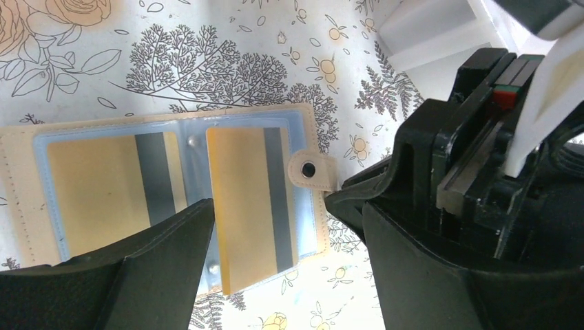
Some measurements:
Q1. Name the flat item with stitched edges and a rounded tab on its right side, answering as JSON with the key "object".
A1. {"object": "card holder"}

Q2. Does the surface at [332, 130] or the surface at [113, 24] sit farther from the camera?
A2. The surface at [332, 130].

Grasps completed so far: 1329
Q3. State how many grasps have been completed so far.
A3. So far, 1329 grasps have been completed.

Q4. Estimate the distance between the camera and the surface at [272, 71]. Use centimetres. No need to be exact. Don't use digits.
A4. Nineteen centimetres.

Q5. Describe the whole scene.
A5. An open card holder with a pale blue inside and stitched beige edges lies on a white cloth printed with flowers, leaves and small orange fruits. It holds two tan, card-like pieces, each with a dark stripe, and has a rounded tab on its right side. Black gripper fingers reach in from the bottom and right, and a white object is at the top right.

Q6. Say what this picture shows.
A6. A black gripper is over an open card holder with two tan, dark-striped cards, lying on a patterned tablecloth.

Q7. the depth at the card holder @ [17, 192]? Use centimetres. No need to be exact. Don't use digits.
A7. Thirteen centimetres.

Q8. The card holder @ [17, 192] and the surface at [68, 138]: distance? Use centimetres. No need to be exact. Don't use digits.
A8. Three centimetres.

